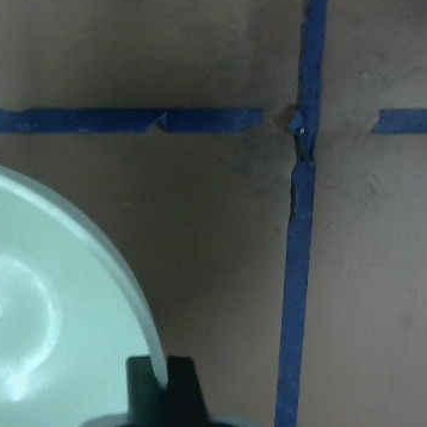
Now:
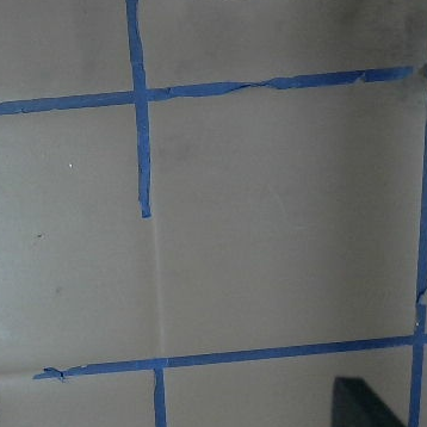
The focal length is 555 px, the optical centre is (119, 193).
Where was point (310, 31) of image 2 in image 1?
[55, 21]
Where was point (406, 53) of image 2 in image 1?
[249, 80]
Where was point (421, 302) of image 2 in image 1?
out of view
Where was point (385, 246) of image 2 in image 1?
out of view
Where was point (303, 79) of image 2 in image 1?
[42, 116]
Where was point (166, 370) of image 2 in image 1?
out of view
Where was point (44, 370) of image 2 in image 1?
out of view
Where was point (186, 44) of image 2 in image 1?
out of view
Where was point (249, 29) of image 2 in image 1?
out of view
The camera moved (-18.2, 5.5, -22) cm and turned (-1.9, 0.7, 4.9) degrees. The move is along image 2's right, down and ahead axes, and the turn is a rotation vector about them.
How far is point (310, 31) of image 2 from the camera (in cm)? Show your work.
Match in image 1: (55, 21)
Lens distortion: small
Corrected for the turn = (55, 21) rotated by (1.9, -0.7, -4.9) degrees = (32, 7)
Disparity in x = 32 - 310 = -278 px
Pixels from centre = 32 - 119 = -87 px
Depth = (focal length * move right - pixels from centre * move ahead) / disparity = (555 * (-18.2) - (-87) * (-22)) / (-278) = (-10101 - 1914) / (-278) = -12015 / (-278) = 43.2 cm
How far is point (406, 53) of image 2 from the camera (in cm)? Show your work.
Match in image 1: (249, 80)
Lens distortion: small
Corrected for the turn = (249, 80) rotated by (1.9, -0.7, -4.9) degrees = (232, 51)
Disparity in x = 232 - 406 = -174 px
Pixels from centre = 232 - 119 = 113 px
Depth = (focal length * move right - pixels from centre * move ahead) / disparity = (555 * (-18.2) - 113 * (-22)) / (-174) = (-10101 - (-2486)) / (-174) = -7615 / (-174) = 43.8 cm
